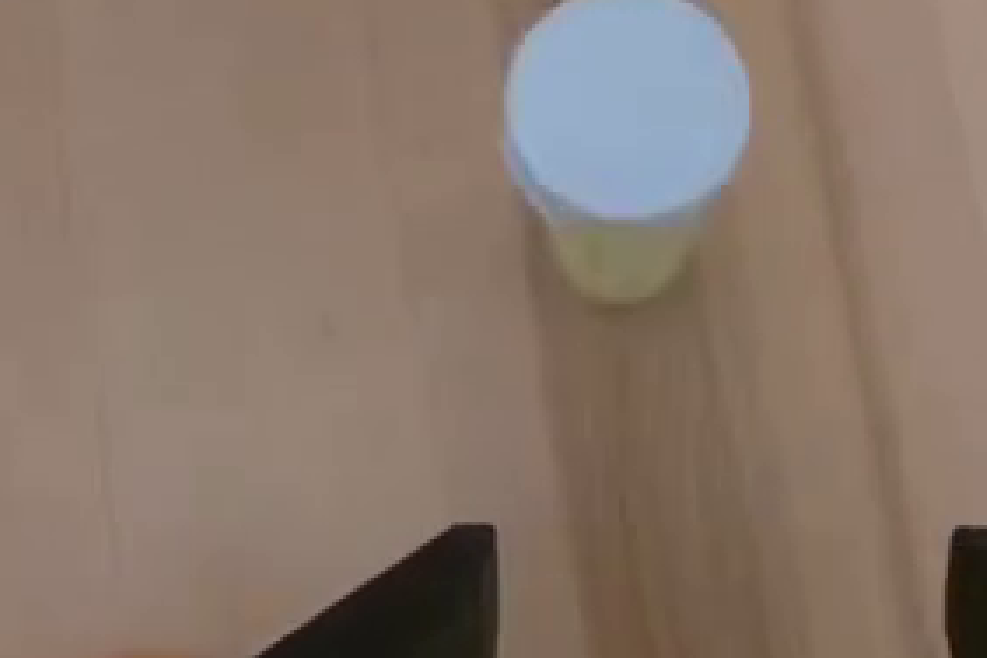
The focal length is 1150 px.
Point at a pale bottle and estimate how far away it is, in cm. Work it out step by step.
Position in the image: (628, 103)
Edges: (505, 145), (747, 145)
Size in the image = 747 - 505 = 242 px
Actual size ~ 2.6 cm
Distance = focal length * actual size / size in the image = 1150 * 2.6 / 242 = 12.4 cm
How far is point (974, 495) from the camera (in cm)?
17.6
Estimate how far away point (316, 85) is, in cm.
18.3
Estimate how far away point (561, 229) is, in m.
0.139
